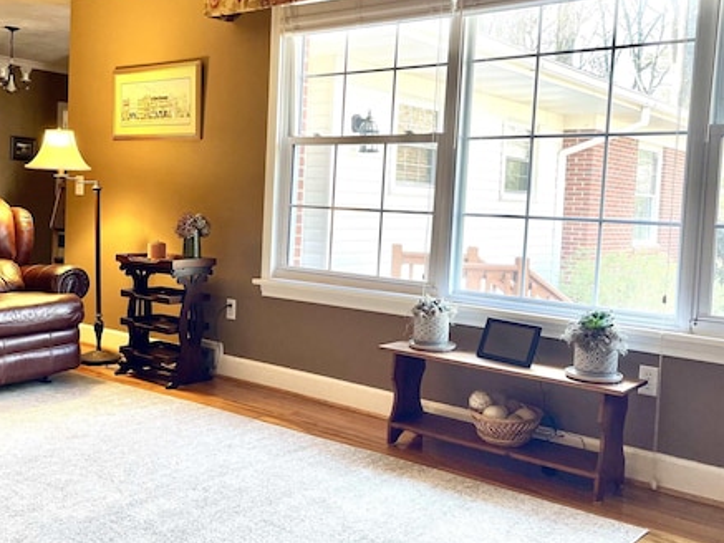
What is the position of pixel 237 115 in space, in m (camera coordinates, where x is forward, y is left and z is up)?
(4.42, 0.73, 0.92)

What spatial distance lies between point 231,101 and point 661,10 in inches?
93.4

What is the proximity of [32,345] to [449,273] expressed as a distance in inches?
87.5

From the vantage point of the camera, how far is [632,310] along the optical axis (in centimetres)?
323

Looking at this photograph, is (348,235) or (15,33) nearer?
(348,235)

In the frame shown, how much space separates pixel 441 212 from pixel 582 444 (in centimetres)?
121

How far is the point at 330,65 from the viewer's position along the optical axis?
163 inches

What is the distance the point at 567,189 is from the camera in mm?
3416

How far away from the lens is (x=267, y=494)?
2738 mm

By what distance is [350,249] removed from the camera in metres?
4.12

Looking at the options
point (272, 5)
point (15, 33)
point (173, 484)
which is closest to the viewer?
point (173, 484)

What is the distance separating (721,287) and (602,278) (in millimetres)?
455

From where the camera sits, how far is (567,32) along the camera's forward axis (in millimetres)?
3383

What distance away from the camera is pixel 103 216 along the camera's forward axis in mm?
5201

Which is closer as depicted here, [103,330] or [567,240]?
[567,240]

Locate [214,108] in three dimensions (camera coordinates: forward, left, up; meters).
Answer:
(4.54, 0.89, 0.99)

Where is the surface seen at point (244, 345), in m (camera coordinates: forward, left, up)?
(4.49, 0.70, -0.43)

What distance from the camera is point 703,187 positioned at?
9.92 feet

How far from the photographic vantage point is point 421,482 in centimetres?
296

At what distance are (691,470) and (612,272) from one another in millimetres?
821

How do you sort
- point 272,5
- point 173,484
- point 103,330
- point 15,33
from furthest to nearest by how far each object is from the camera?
point 15,33 > point 103,330 > point 272,5 > point 173,484

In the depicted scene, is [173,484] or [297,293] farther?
[297,293]

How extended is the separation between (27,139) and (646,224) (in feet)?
23.4
